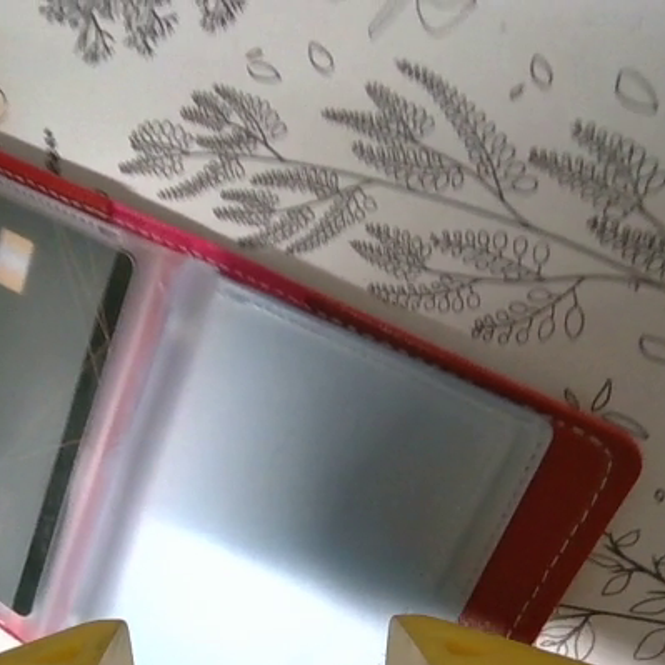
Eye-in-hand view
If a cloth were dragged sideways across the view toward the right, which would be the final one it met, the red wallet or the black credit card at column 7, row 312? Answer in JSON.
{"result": "the red wallet"}

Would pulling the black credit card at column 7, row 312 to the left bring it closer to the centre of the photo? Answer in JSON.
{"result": "no"}

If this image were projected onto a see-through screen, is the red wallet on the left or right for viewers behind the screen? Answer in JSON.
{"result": "right"}

